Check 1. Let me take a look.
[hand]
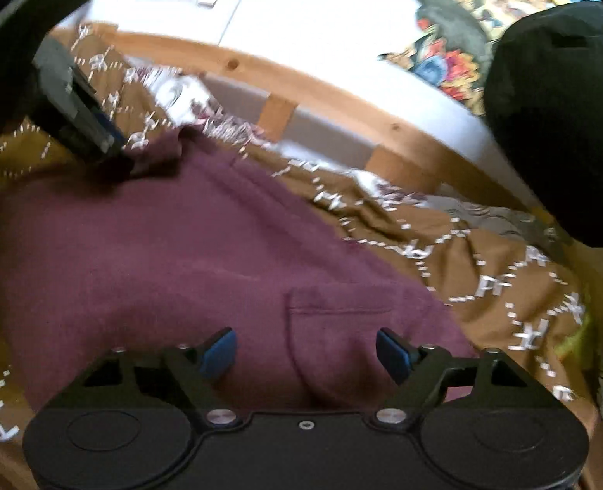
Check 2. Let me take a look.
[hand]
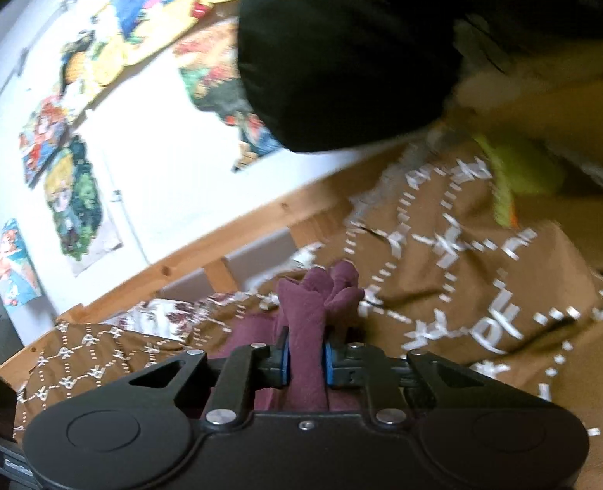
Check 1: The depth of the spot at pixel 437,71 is 40.7 cm.
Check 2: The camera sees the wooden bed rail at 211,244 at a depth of 54.4 cm.
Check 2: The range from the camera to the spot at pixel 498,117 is 32.6 cm.
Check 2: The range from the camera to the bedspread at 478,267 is 18.0 cm.
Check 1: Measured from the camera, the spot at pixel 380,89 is 44.4 cm away.
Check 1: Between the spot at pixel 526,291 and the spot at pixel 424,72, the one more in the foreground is the spot at pixel 526,291.
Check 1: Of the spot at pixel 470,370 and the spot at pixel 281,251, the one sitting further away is the spot at pixel 281,251.
